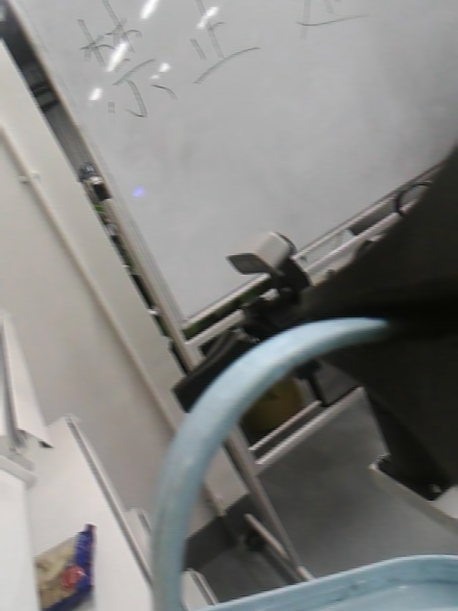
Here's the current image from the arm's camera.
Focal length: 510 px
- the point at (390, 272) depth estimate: 0.3 feet
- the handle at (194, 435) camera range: 0.3 feet
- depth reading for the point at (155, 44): 3.4 feet
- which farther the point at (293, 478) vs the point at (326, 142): The point at (293, 478)
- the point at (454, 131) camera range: 4.5 feet
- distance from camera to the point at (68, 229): 4.3 feet
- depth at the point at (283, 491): 5.8 feet
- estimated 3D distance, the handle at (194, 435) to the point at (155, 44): 3.7 feet
